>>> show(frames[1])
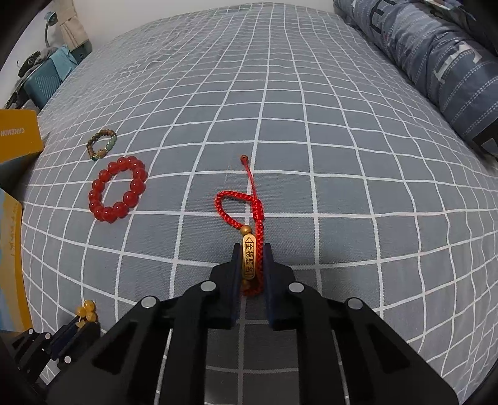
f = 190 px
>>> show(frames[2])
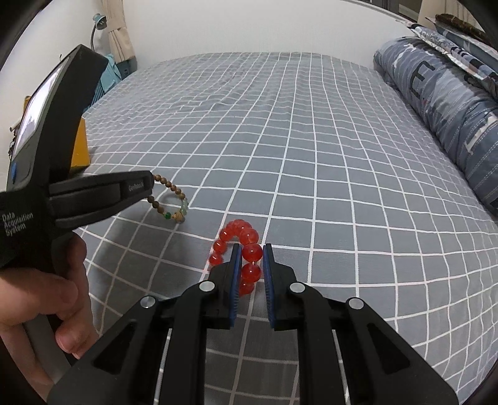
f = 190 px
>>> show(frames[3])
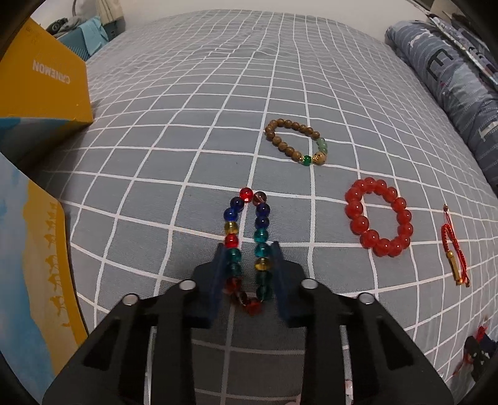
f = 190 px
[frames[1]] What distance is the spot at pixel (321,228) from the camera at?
130 mm from the camera.
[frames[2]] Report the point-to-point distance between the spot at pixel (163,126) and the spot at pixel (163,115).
Roughly 84 mm.
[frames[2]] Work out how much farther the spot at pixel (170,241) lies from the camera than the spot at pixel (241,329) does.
Estimated 56 mm.
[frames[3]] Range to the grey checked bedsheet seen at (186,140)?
Roughly 169 mm.
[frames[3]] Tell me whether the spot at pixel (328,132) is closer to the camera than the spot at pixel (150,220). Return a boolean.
false
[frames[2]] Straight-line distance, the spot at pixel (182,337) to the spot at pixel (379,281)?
About 186 mm apart.
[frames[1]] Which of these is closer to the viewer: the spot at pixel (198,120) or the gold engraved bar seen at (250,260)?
The gold engraved bar seen at (250,260), by the look of it.
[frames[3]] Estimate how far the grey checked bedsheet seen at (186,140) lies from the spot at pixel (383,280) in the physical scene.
Straight line: 206 mm.
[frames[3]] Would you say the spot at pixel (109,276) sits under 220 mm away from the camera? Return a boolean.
true
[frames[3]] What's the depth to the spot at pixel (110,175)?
It's about 145 mm away.
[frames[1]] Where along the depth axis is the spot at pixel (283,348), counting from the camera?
It's roughly 95 mm from the lens.
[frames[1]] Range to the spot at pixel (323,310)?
Around 60 mm.
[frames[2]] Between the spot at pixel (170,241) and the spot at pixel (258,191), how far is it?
~121 mm
